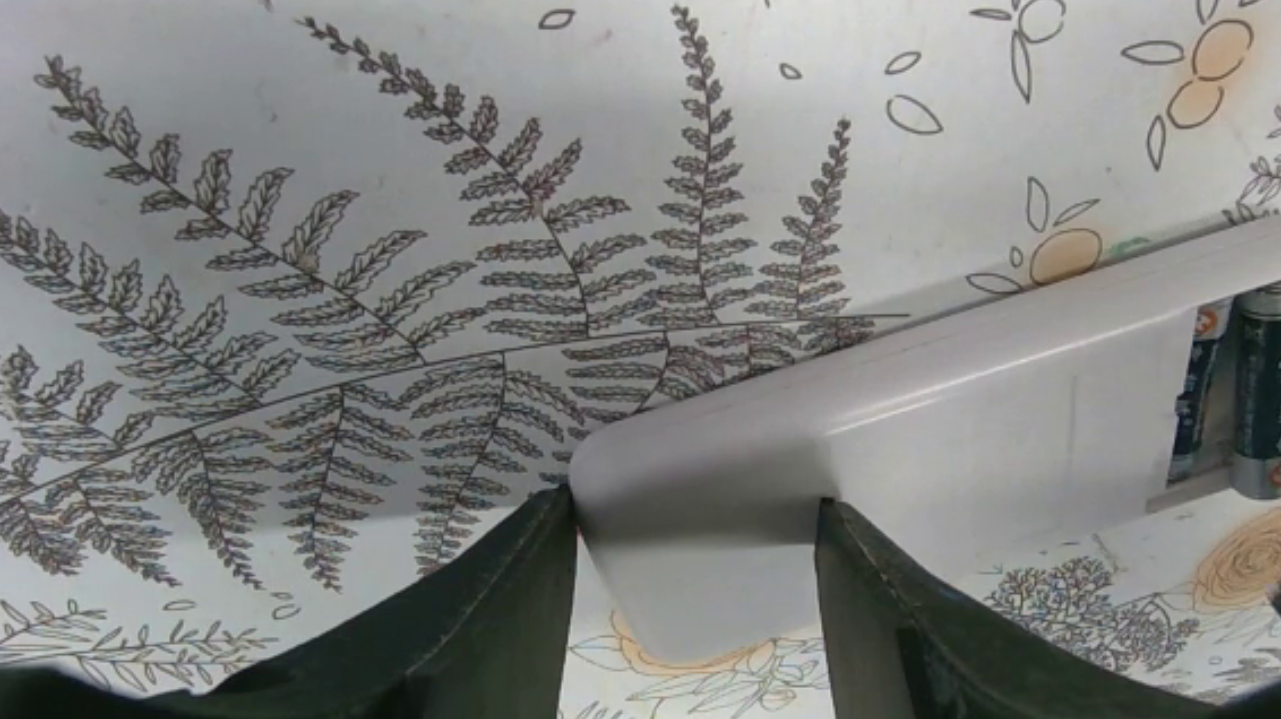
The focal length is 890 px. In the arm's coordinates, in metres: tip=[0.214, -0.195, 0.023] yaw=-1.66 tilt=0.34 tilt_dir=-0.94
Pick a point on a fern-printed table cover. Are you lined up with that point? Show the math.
Fern-printed table cover: at (422, 170)
Spot straight below the gripper: (696, 517)
Gap right in the picture ≈ -0.034 m
Gap up in the picture ≈ 0.060 m
Picture right, in the arm's axes = (cos(yaw), sin(yaw)) = (cos(-1.66), sin(-1.66)) = (-0.089, -0.996)
Picture up, in the arm's axes = (-sin(yaw), cos(yaw)) = (0.996, -0.089)
Move = gap right * picture right + gap up * picture up = -0.034 * (-0.089, -0.996) + 0.060 * (0.996, -0.089) = (0.063, 0.029) m
Goal = tip + move = (0.214, -0.195) + (0.063, 0.029) = (0.277, -0.166) m
Length of the move = sqrt(0.063^2 + 0.029^2) = 0.069 m
Lined up (within 0.02 m)? 0.069 >= 0.02, so no
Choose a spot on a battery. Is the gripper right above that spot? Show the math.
Battery: at (1273, 310)
Spot straight below the gripper: (696, 517)
Gap right in the picture ≈ 0.096 m
Gap up in the picture ≈ 0.031 m
Picture right, in the arm's axes = (cos(yaw), sin(yaw)) = (cos(-1.66), sin(-1.66)) = (-0.089, -0.996)
Picture up, in the arm's axes = (-sin(yaw), cos(yaw)) = (0.996, -0.089)
Move = gap right * picture right + gap up * picture up = 0.096 * (-0.089, -0.996) + 0.031 * (0.996, -0.089) = (0.022, -0.098) m
Goal = tip + move = (0.214, -0.195) + (0.022, -0.098) = (0.236, -0.293) m
Length of the move = sqrt(0.022^2 + (-0.098)^2) = 0.100 m
Lined up (within 0.02 m)? 0.100 >= 0.02, so no
